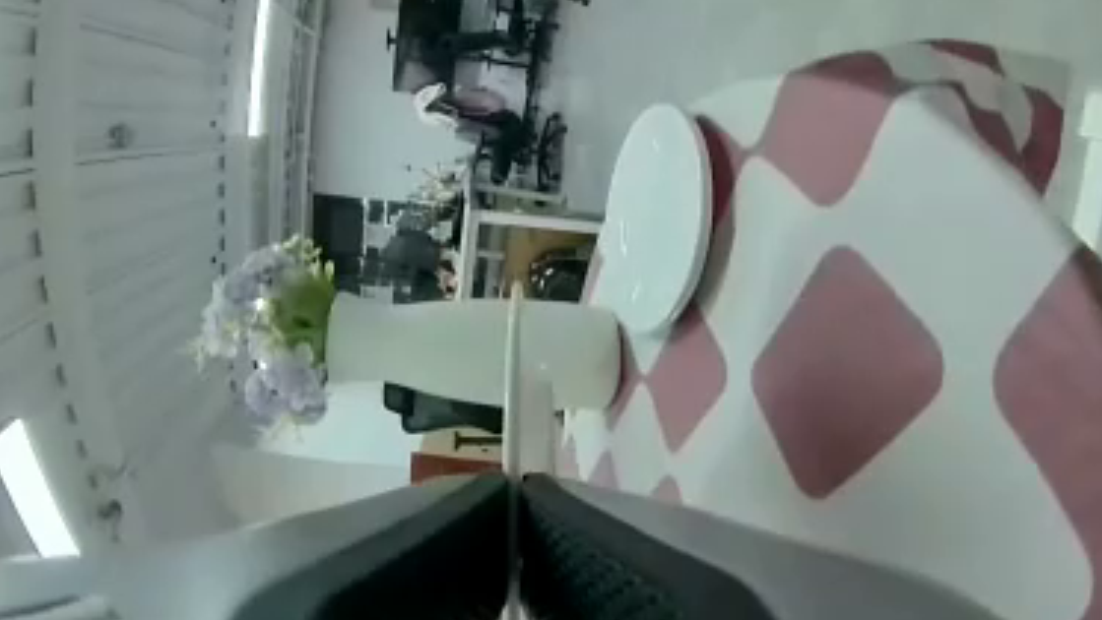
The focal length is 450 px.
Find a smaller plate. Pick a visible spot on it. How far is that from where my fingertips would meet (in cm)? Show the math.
Where the fingertips would meet: pixel (490, 471), depth: about 10.7 cm
Smaller plate: pixel (654, 217), depth: about 28.0 cm
Ahead = object depth - fingertip depth = 28.0 - 10.7 = 17.3 cm
Right of the fingertips: about 9.4 cm
Down from the fingertips: about -8.1 cm
Total distance = sqrt(ahead^2 + right^2 + down^2) = sqrt(17.3^2 + 9.4^2 + (-8.1)^2) = 21.3 cm
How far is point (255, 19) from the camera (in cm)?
292.3
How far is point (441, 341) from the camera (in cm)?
34.1
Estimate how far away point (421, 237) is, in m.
3.251
